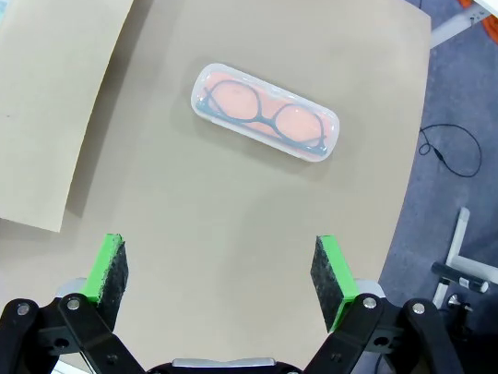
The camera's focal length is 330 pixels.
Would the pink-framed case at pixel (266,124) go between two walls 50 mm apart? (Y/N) N
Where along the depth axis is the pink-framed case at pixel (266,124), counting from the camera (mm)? Looks like 355 mm.
